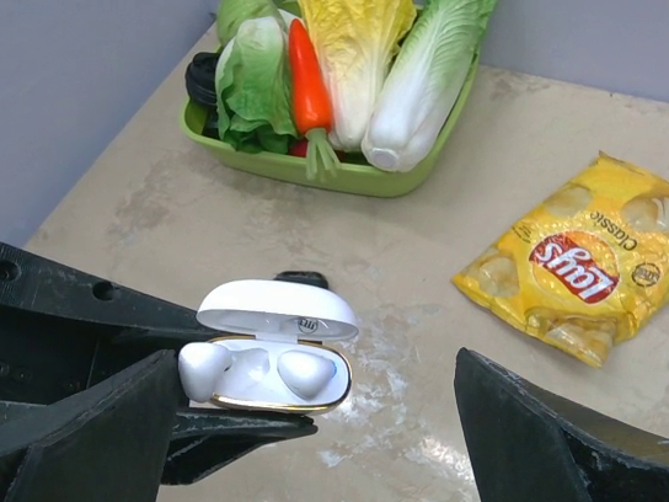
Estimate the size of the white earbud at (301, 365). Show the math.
True size ≈ 1.6 cm
Endpoints: (288, 352), (323, 387)
Size in pixels = sqrt((323 - 288)^2 + (387 - 352)^2) = 49 px
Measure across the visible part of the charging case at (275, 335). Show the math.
True size ≈ 4.2 cm
Endpoints: (270, 408), (280, 281)
Size in pixels = sqrt((280 - 270)^2 + (408 - 281)^2) = 127 px
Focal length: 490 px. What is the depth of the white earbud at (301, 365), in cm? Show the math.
Distance from the camera = focal length * true size / size in pixels = 490 * 1.6 / 49 = 16.0 cm
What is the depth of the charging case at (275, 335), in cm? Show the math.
Distance from the camera = focal length * true size / size in pixels = 490 * 4.2 / 127 = 16.2 cm
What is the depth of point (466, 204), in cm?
57.5
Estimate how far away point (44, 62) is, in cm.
65.8
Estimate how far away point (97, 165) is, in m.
0.740
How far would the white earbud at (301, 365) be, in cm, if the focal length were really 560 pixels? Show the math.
Distance from the camera = focal length * true size / size in pixels = 560 * 1.6 / 49 = 18.3 cm
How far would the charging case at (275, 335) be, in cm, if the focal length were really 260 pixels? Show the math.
Distance from the camera = focal length * true size / size in pixels = 260 * 4.2 / 127 = 8.6 cm
